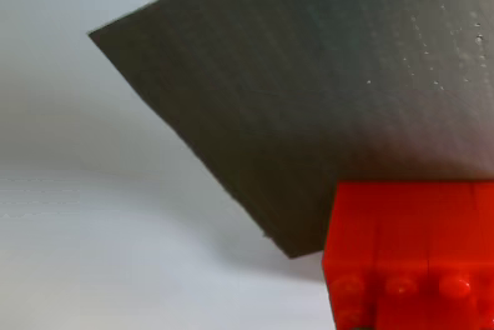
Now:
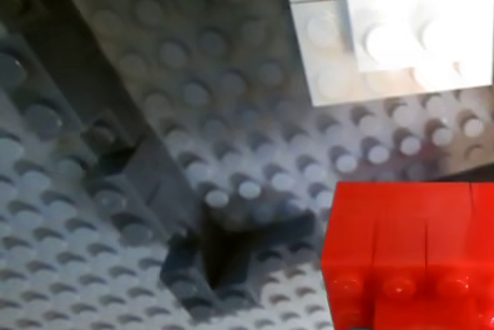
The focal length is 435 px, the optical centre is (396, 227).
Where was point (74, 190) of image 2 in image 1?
out of view
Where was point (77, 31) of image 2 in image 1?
out of view
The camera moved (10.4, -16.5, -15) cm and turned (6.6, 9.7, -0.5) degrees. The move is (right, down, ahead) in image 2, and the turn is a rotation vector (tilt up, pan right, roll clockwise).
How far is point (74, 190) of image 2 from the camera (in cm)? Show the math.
Same point in image 1: out of view, so can't triangulate
Depth by eye ≈ 8.9 cm
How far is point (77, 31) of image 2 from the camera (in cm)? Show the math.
Same point in image 1: out of view, so can't triangulate
Depth by eye ≈ 7.0 cm
